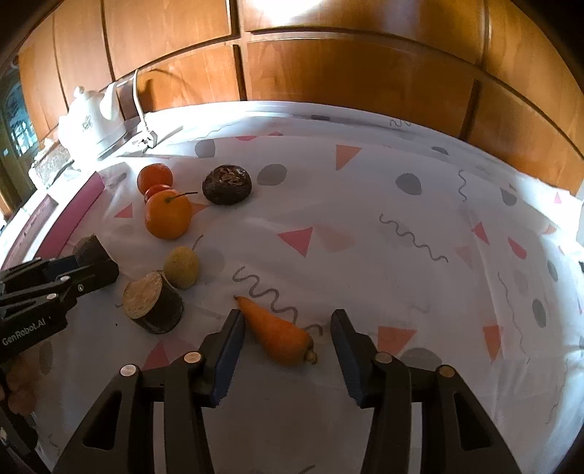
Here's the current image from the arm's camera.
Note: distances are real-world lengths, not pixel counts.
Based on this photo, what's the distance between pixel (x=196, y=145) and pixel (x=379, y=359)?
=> About 0.280 m, straight-line.
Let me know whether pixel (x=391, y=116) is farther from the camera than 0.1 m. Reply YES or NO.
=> YES
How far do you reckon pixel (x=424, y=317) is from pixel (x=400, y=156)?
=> Approximately 0.159 m.
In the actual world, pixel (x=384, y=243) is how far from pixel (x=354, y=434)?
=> 0.129 m
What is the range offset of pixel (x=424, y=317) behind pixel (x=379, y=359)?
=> It's 0.045 m farther away.
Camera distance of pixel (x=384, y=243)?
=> It's roughly 0.156 m from the lens.
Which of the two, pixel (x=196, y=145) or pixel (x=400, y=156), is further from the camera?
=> Probably pixel (x=196, y=145).
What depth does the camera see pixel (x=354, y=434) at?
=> 0.081 m, roughly.
